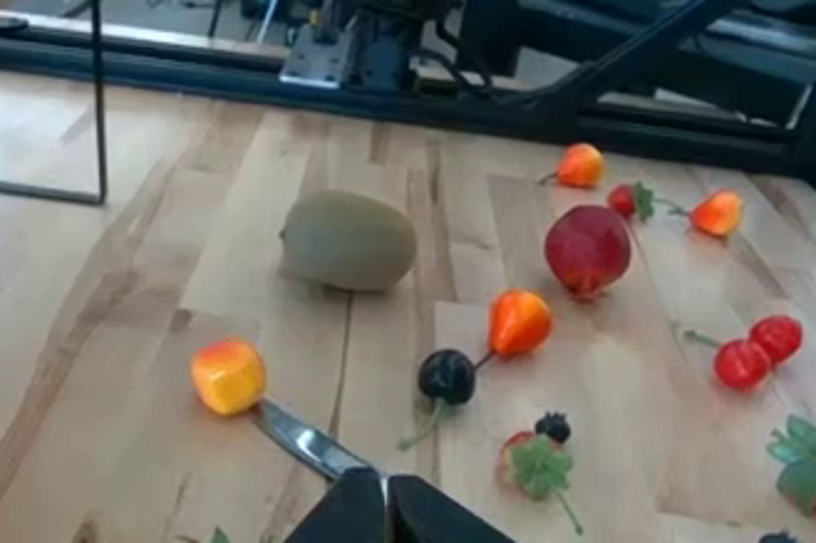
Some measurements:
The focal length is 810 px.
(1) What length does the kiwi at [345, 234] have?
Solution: About 7.0 centimetres, I think.
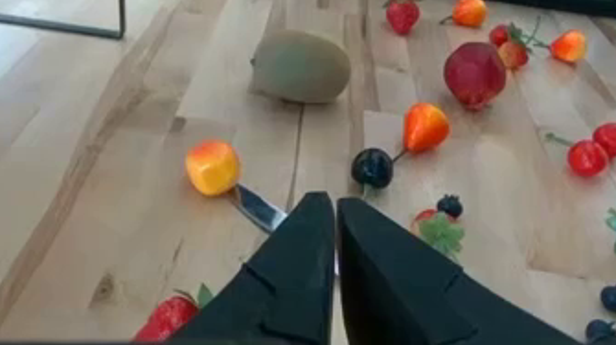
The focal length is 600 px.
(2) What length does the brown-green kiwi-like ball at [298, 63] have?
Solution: About 7.1 centimetres, I think.
